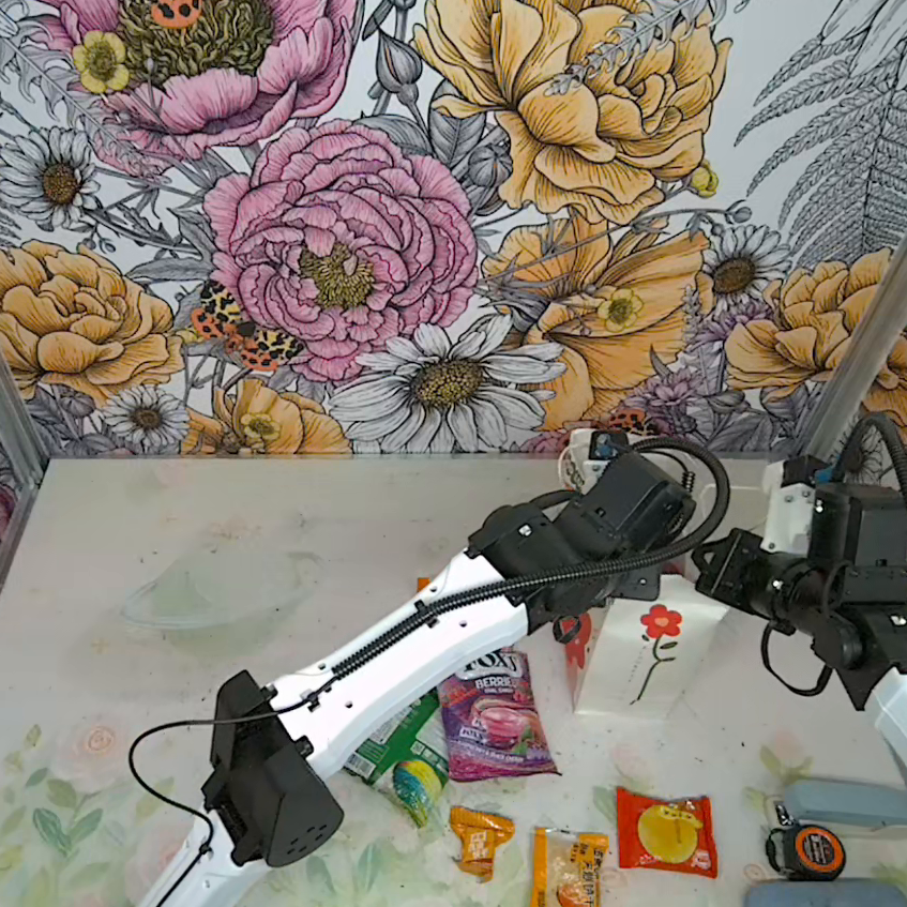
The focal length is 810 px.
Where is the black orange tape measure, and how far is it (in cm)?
(803, 853), 83.4 cm
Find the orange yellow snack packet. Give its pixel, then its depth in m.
(565, 868), 0.836 m
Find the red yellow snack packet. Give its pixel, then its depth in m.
(678, 836), 0.861 m
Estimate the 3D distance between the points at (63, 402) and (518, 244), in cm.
67.7
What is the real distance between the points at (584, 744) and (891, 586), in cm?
43.0
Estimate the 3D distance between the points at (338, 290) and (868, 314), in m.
0.70
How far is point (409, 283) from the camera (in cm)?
103.9
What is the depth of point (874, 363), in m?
1.11
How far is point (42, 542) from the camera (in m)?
1.14
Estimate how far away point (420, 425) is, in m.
1.23
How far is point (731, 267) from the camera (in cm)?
103.1
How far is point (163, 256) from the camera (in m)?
1.01
